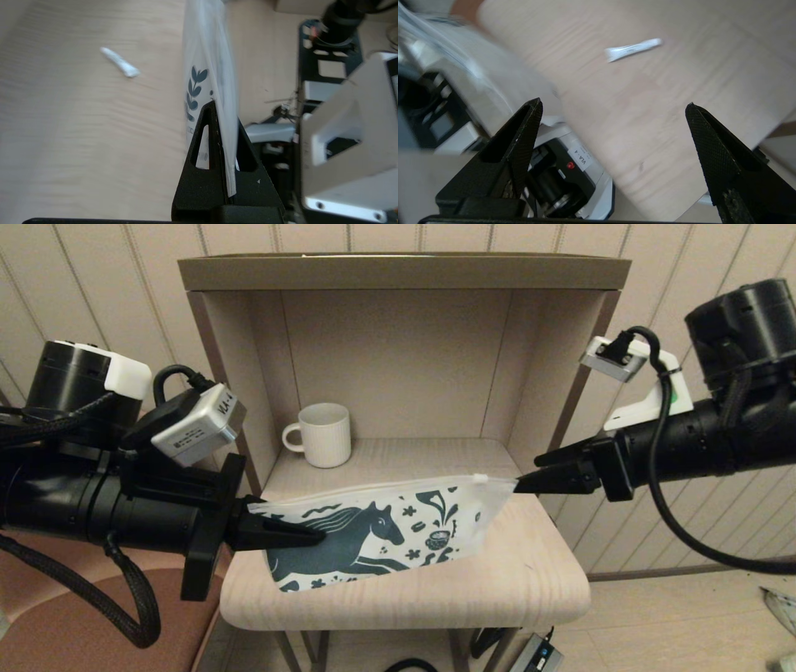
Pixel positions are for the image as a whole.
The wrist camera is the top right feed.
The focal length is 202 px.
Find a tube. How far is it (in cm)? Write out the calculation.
Pixel: (633, 49)
Endpoints: (606, 55), (661, 44)
Size in pixels = √((661 − 606)² + (55 − 44)²) = 56 px
Physical size ≈ 7.8 cm
Depth = focal length × physical size / size in pixels = 202 × 7.8 / 56 = 28.1 cm
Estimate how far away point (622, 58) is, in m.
0.288
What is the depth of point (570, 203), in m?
0.812
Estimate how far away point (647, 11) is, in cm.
30.0
